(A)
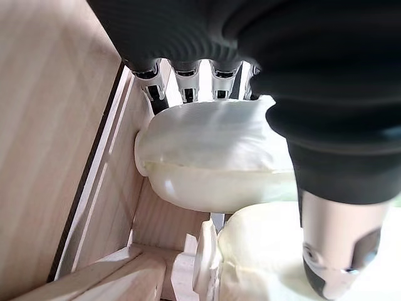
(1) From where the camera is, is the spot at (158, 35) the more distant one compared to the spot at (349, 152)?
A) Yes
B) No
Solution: A
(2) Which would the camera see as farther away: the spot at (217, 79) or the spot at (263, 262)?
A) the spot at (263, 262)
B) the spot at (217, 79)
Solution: B
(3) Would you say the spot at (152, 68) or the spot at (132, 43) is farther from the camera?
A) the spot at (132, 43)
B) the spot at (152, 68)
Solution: B
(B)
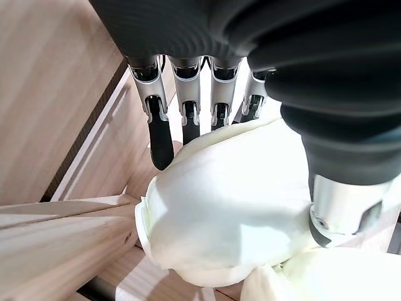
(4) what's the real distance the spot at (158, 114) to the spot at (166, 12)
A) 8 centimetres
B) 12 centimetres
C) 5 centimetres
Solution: A
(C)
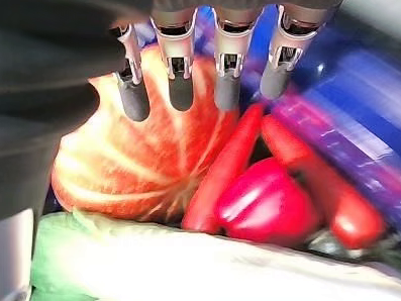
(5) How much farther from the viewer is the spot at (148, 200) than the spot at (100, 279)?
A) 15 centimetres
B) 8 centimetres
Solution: B
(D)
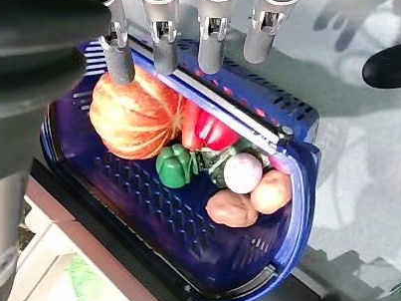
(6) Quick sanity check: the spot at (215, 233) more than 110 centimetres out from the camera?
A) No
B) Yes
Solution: A
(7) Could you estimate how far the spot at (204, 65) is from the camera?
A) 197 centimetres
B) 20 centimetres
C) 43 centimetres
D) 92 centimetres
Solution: B
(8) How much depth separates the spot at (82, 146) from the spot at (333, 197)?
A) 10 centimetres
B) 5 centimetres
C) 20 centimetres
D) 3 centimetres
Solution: A
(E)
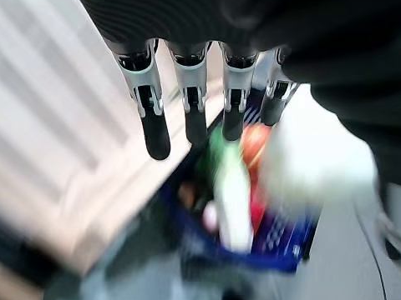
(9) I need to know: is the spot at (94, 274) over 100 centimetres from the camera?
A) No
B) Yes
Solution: A
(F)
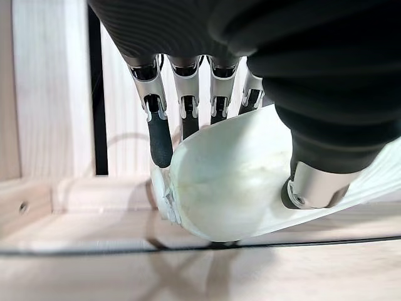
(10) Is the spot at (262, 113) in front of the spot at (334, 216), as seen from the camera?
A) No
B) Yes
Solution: B
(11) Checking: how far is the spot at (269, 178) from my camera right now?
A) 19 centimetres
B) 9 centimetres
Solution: B
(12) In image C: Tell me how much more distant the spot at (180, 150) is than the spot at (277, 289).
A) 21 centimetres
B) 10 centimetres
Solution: B
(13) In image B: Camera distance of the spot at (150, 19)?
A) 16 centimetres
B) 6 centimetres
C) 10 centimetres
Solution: B
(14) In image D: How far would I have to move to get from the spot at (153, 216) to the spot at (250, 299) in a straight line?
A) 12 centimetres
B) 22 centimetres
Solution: B
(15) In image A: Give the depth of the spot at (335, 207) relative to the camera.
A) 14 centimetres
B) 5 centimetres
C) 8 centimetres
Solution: B
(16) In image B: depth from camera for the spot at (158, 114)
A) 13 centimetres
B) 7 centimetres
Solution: A
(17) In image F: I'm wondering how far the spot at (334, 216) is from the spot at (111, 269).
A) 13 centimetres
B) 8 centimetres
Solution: A
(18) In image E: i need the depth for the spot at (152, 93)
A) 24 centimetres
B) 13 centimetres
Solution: B
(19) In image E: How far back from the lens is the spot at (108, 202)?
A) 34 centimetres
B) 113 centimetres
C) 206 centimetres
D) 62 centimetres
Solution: A
